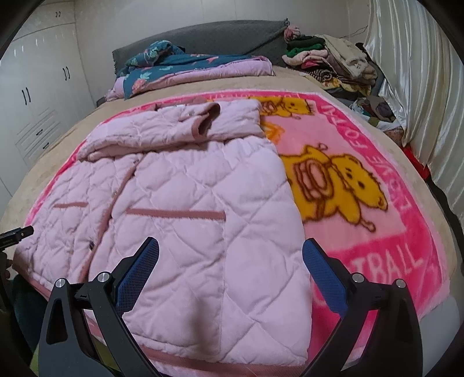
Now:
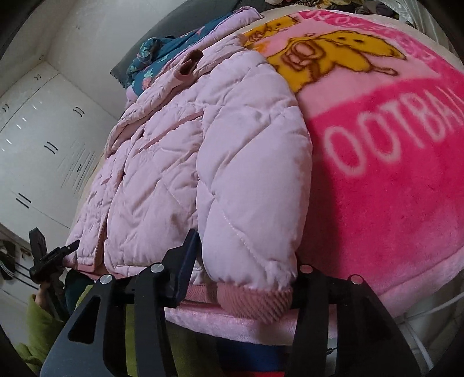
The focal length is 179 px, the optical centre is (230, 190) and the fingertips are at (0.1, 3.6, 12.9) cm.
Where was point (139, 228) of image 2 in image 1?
[155, 311]
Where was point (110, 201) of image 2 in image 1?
[92, 244]
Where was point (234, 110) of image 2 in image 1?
[260, 238]
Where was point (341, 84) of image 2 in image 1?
[335, 233]
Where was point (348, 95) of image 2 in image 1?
[336, 246]
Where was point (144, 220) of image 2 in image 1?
[162, 308]
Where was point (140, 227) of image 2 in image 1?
[155, 311]
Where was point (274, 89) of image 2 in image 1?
[298, 237]
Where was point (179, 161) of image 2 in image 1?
[203, 266]
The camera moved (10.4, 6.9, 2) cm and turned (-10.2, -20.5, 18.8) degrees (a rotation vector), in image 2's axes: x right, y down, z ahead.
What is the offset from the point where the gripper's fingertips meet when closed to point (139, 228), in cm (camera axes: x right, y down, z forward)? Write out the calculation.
Match in image 1: (155, 311)
Lens distortion: large, but it has little effect on this depth
With the camera's turn undone = (155, 311) rotated by (10.2, 20.5, -18.8) degrees = (257, 271)
Disparity in x = 257 − 139 = 118 px
Pixels from centre = 257 − 230 = 27 px
Depth = (focal length × move right − pixels from centre × move ahead) ÷ disparity = (179 × 10.4 − 27 × 2) ÷ 118 = (1861.6 − 54) ÷ 118 = 1807.6 ÷ 118 = 15.3 cm
Right of the camera ≈ -8.8 cm
Down from the camera ≈ 3.6 cm
From the fingertips = (right, down, depth) − fingertips = (-8.8, 3.6, 15.3) − (0.1, 3.6, 12.9) = (-8.9, 0.0, 2.4) cm
Between the fingers? no
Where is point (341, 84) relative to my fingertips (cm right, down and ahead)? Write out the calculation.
Match in image 1: (335, 233)
Lens distortion: large, but it has little effect on this depth
With the camera's turn undone = (335, 233) rotated by (10.2, 20.5, -18.8) degrees = (454, 149)
Disparity in x = 454 − 341 = 113 px
Pixels from centre = 454 − 230 = 224 px
Depth = (focal length × move right − pixels from centre × move ahead) ÷ disparity = (179 × 10.4 − 224 × 2) ÷ 113 = (1861.6 − 448) ÷ 113 = 1413.6 ÷ 113 = 12.5 cm
Right of the camera ≈ 10.7 cm
Down from the camera ≈ -10.2 cm
From the fingertips = (right, down, depth) − fingertips = (10.7, -10.2, 12.5) − (0.1, 3.6, 12.9) = (10.6, -13.8, -0.4) cm
Between the fingers? no
